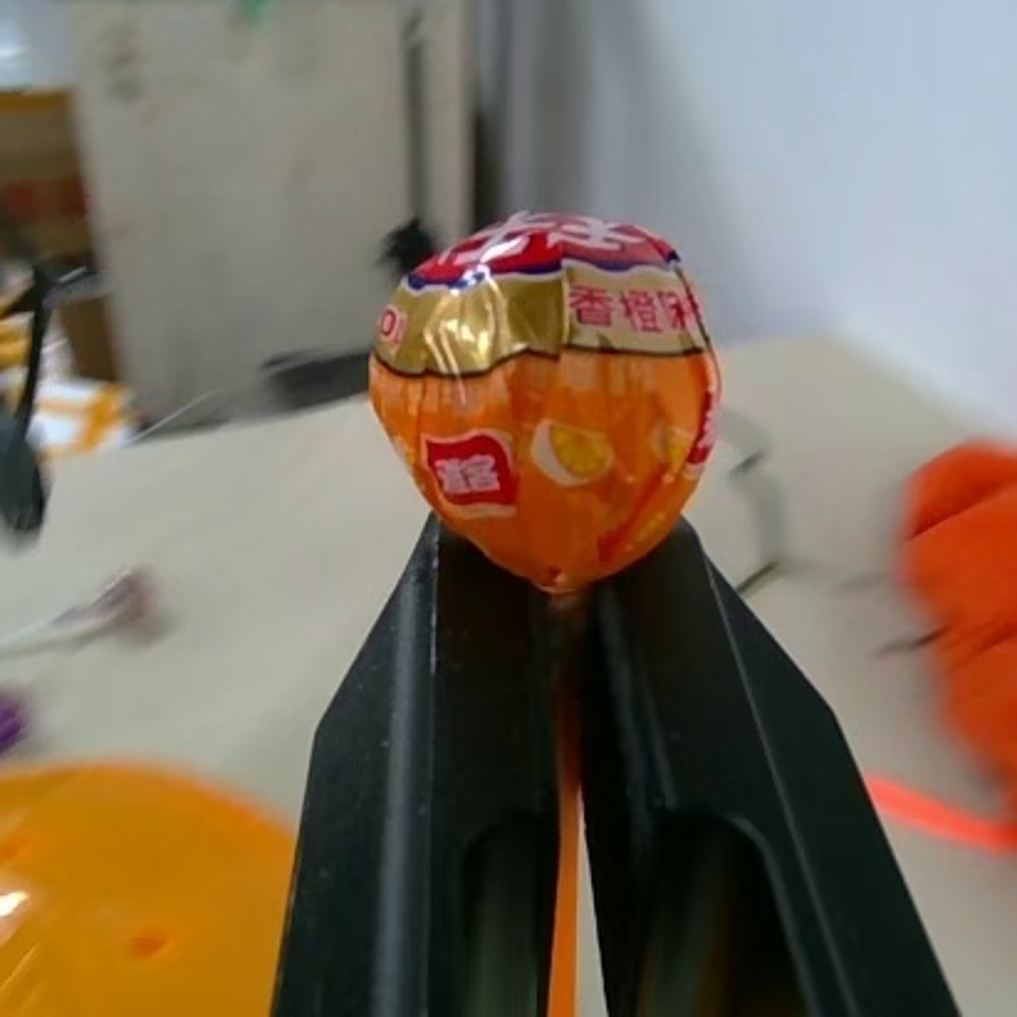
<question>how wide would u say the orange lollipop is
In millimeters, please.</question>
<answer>24</answer>
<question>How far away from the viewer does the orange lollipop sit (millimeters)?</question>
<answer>66</answer>
